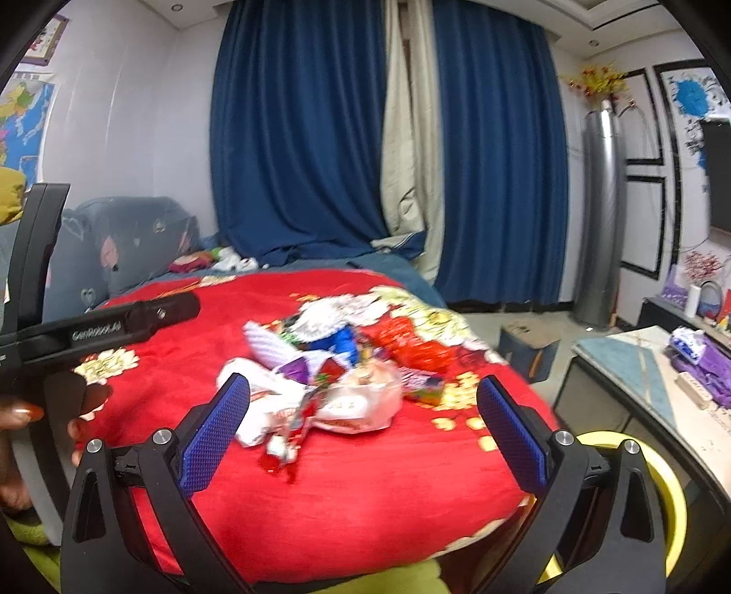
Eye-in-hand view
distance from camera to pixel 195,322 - 456 millimeters
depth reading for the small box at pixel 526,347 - 1130 millimeters
